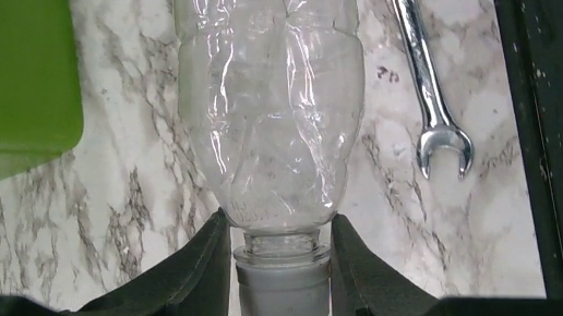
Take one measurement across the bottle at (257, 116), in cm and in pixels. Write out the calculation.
Actual size ≈ 5.4 cm
Edge pixels: (188, 120), (361, 110)
Size in pixels = √((361 − 188)² + (120 − 110)²) = 173 px
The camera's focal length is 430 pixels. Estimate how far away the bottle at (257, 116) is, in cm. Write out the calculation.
Distance = focal length × actual size / size in pixels = 430 × 5.4 / 173 = 13.4 cm
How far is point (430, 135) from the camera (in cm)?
33.4
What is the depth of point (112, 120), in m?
0.487
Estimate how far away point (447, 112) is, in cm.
33.3
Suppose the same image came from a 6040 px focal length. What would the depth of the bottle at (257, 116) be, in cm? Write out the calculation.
Distance = focal length × actual size / size in pixels = 6040 × 5.4 / 173 = 188.5 cm
